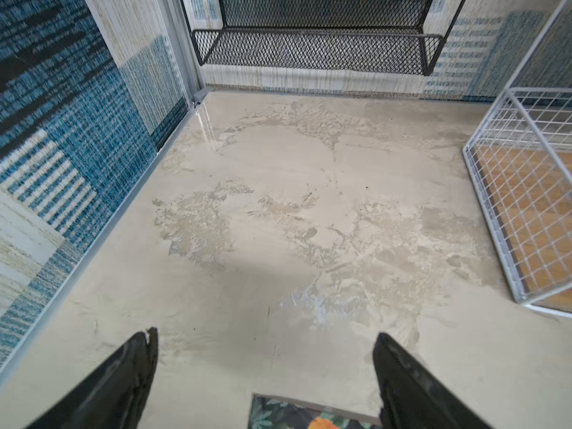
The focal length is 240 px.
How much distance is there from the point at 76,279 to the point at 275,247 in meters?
0.231

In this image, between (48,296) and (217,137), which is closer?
(48,296)

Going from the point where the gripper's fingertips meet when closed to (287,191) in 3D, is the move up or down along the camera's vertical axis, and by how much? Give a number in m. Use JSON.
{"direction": "up", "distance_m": 0.077}

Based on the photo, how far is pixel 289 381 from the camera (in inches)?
7.79

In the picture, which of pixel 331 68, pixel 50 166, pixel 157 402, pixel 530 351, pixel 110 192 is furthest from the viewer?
pixel 331 68

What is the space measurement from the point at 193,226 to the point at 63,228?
17.2 cm

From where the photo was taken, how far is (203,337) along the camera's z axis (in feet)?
0.708

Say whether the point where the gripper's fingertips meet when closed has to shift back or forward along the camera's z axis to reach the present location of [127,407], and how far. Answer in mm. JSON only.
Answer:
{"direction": "back", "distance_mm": 26}

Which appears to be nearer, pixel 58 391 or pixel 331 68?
pixel 58 391

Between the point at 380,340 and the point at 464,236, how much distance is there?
23.3 cm

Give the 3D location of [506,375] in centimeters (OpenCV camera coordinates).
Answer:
(16.7, 11.5, 20.4)

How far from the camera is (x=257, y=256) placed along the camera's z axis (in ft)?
0.862

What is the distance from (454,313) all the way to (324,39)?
1.261ft

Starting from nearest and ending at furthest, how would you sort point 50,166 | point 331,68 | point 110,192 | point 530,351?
point 530,351 → point 50,166 → point 110,192 → point 331,68

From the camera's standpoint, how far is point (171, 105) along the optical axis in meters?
0.442

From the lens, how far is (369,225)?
11.20 inches

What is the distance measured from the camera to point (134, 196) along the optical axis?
31.9cm

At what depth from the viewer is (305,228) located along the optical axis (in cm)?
28.3

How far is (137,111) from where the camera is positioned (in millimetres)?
365

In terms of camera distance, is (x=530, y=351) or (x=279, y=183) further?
(x=279, y=183)

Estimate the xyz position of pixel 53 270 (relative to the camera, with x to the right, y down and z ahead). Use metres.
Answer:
(-0.295, 0.067, 0.278)

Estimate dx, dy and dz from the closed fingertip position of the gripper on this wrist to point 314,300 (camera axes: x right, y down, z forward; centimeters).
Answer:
(3.5, 2.9, 13.9)

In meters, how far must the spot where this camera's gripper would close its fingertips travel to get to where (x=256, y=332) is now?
0.135

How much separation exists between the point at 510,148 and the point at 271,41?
36.8 centimetres

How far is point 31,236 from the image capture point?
24.9 centimetres

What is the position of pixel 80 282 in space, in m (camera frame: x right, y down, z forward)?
(-0.229, 0.071, 0.246)

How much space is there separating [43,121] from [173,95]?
24.1cm
